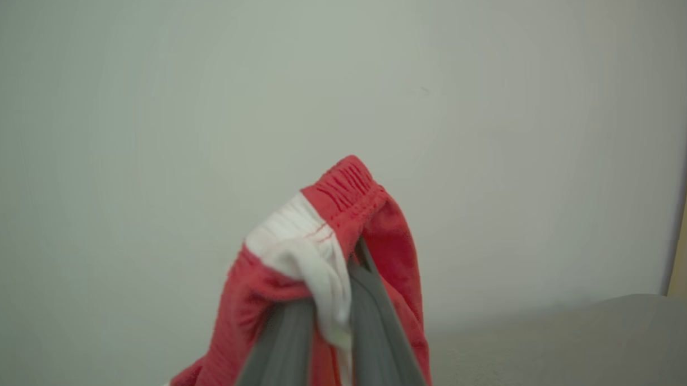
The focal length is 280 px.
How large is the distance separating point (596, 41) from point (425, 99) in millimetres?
477

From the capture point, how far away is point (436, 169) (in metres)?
0.618

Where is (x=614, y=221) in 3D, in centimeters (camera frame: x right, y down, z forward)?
(76.7, 8.1, 74.4)

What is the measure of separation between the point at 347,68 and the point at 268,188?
0.959 ft

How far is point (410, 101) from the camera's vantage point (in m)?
0.595

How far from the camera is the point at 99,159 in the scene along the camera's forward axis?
486 millimetres

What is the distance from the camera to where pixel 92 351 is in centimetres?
50.1

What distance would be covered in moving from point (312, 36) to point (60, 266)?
25.99 inches

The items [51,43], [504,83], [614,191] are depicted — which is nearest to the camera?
[51,43]

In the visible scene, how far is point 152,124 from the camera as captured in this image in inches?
19.74

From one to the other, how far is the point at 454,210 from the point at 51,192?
818 millimetres

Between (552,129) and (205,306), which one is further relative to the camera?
(552,129)

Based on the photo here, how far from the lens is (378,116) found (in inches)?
23.02

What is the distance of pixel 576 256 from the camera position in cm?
72.5

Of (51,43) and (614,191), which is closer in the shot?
(51,43)

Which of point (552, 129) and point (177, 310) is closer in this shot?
point (177, 310)

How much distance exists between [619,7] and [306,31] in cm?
68.5

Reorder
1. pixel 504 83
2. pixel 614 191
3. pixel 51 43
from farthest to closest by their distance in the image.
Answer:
1. pixel 614 191
2. pixel 504 83
3. pixel 51 43

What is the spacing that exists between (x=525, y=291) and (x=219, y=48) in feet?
2.975

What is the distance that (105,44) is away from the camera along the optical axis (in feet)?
1.551

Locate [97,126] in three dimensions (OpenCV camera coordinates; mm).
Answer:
(-450, -123, 482)

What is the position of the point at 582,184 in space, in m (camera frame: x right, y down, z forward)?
(0.625, -0.023, 0.702)

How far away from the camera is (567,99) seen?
0.662 meters
